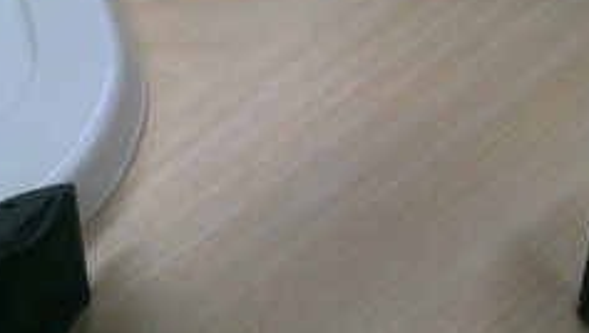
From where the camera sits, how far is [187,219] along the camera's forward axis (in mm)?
106

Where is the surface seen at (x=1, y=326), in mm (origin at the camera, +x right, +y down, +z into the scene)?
(-36, 20, 65)

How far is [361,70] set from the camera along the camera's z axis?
0.404 feet

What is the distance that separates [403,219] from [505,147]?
1.12 inches

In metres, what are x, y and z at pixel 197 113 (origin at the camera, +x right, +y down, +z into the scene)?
(-0.021, -0.012, 0.117)

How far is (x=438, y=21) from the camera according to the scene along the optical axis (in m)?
0.130

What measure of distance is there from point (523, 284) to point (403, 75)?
5.1cm

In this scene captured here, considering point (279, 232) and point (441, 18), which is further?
point (441, 18)

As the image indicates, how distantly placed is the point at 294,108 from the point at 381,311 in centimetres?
4.7

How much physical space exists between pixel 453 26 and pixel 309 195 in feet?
0.185

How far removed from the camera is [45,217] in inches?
2.99

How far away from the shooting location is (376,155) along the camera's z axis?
0.113 metres

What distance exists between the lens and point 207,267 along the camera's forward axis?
0.332 feet

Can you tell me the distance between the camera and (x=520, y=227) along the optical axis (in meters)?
0.106

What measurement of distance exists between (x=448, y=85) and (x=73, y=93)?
0.260ft

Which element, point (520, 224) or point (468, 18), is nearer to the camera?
point (520, 224)

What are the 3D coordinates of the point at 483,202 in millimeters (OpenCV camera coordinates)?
(38, 7, 108)

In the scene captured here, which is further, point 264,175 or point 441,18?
point 441,18

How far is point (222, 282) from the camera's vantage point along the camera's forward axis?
0.328 feet

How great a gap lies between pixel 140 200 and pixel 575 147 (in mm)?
91

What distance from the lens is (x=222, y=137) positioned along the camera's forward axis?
4.51 inches
